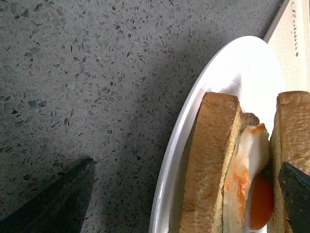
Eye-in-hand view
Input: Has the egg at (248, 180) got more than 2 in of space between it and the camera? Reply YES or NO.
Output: YES
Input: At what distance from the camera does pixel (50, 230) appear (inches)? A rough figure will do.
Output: 3 in
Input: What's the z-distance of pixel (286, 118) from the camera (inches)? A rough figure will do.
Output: 5 in
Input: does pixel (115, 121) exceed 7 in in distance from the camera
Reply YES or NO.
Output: NO
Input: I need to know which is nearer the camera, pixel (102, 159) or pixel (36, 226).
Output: Pixel (36, 226)
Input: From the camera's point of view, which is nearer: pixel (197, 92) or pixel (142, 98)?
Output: Pixel (197, 92)
